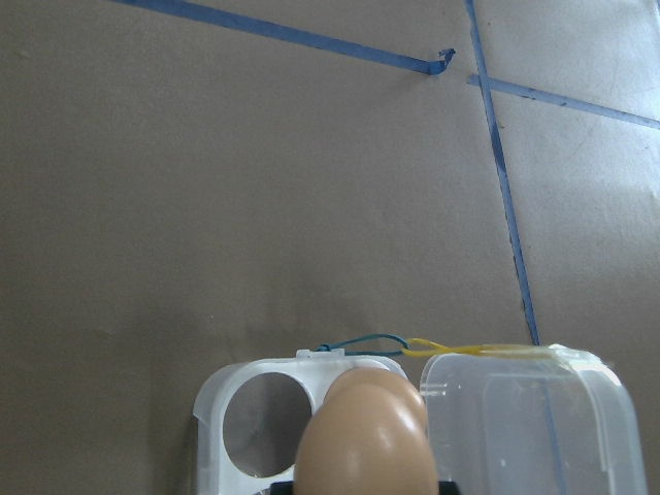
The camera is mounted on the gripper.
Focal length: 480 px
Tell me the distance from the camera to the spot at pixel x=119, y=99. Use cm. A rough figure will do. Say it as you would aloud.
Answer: Twenty-three centimetres
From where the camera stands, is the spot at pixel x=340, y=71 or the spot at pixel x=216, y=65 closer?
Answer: The spot at pixel x=216, y=65
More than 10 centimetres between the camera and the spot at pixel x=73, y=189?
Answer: Yes
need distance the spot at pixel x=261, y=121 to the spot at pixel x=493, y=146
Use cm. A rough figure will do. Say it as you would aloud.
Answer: Twenty centimetres
